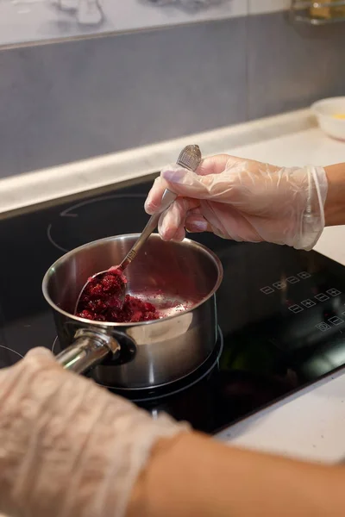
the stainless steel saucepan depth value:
27.1 in.
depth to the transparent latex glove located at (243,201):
31.9 in.
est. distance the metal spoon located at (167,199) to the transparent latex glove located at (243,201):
2.8 in.
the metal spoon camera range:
32.1 in.
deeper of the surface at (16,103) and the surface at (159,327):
The surface at (16,103).
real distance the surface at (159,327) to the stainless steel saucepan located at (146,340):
0.6 in.
